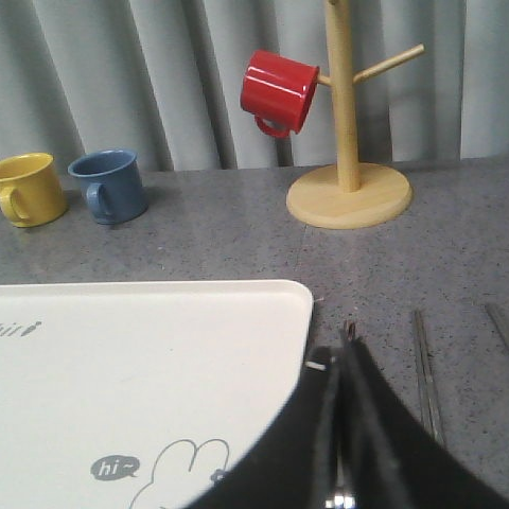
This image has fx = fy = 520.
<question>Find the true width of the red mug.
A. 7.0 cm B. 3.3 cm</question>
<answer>A</answer>
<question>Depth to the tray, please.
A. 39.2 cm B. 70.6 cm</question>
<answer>A</answer>
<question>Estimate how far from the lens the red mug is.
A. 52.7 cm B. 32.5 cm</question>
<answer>A</answer>
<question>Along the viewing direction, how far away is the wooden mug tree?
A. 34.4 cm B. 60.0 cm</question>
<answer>B</answer>
